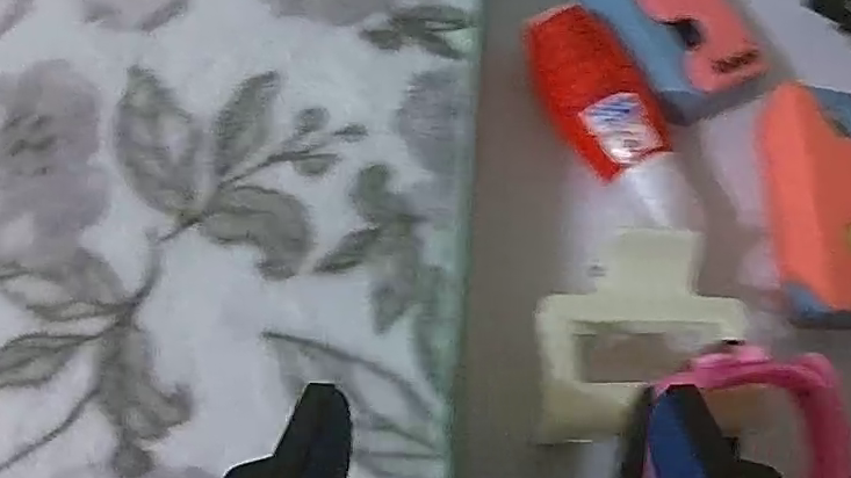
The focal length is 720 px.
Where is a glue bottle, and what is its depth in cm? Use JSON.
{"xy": [592, 89], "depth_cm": 18.9}
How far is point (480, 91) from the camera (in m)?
0.208
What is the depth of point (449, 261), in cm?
19.1
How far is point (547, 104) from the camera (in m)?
0.207
